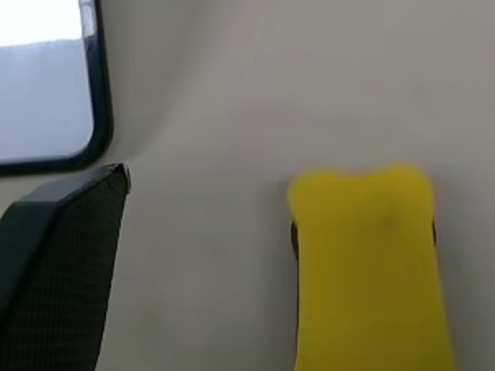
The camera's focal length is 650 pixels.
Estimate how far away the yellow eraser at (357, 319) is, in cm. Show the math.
True size ≈ 3.3 cm
Edges: (298, 319), (446, 319)
Size in the image = 446 - 298 = 148 px
Distance from the camera = focal length · true size / size in the image = 650 · 3.3 / 148 = 14.5 cm
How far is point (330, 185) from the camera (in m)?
0.161
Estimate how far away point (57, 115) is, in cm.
17.7
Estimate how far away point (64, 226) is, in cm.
7.5
